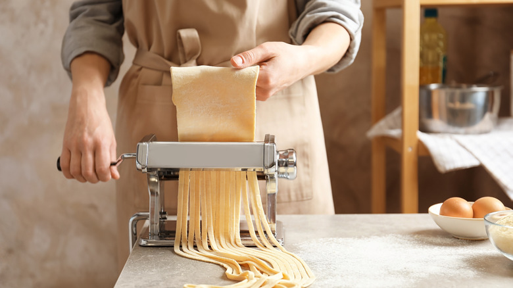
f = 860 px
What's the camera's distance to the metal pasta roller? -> Approximately 1.24 m.
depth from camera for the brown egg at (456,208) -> Approximately 1.33 m.
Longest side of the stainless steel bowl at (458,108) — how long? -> Approximately 0.19 m.
